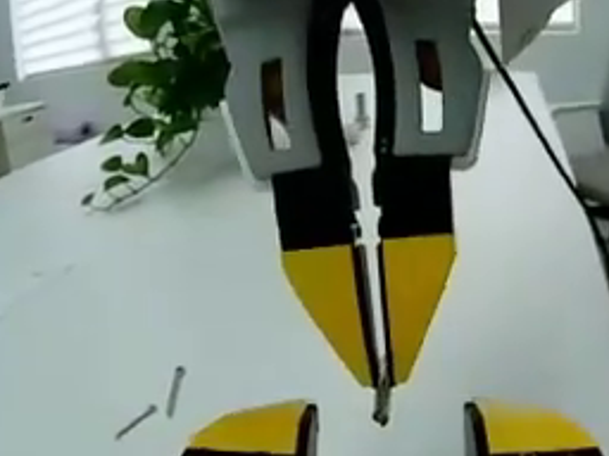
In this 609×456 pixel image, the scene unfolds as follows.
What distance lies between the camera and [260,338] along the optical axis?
393mm

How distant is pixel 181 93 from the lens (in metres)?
0.767

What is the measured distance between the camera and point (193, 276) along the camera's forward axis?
50.4cm

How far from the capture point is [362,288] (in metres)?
0.141

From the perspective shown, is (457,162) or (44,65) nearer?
(457,162)

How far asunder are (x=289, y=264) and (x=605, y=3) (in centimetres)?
225.4

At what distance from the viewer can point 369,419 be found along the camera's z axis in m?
0.295

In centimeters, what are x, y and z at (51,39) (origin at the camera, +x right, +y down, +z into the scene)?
(-198.4, -136.5, 328.9)

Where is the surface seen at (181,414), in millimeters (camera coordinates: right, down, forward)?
(-86, 126, 318)

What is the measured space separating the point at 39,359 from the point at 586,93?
2.239 m

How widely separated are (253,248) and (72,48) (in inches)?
134.46

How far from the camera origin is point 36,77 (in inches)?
135.57

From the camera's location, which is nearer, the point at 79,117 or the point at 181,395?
the point at 181,395

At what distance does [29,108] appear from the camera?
2831mm

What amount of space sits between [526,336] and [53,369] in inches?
14.87

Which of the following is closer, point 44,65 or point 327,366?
point 327,366

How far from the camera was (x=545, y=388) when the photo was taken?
0.938 feet
